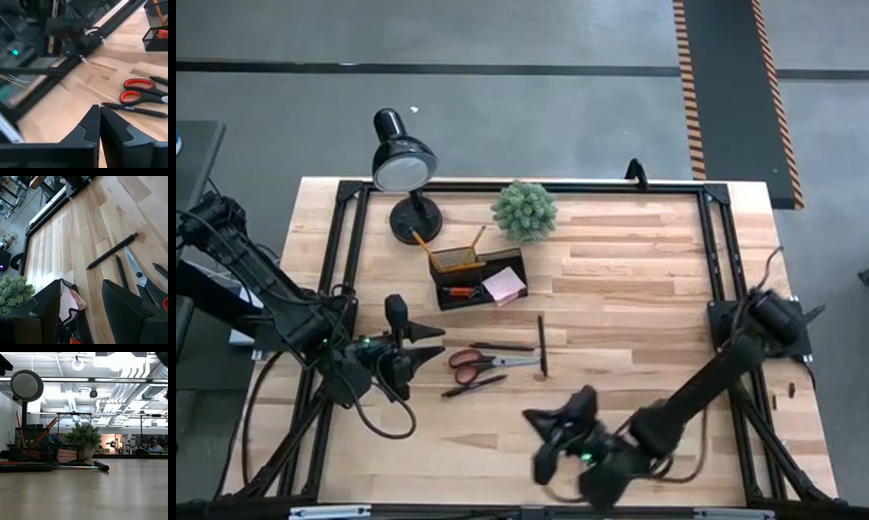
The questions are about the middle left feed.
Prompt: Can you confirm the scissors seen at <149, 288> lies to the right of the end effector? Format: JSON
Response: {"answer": true}

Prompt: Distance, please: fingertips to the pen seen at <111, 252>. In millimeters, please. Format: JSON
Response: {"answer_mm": 266}

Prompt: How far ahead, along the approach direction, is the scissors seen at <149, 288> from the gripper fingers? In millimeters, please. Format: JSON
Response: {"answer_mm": 131}

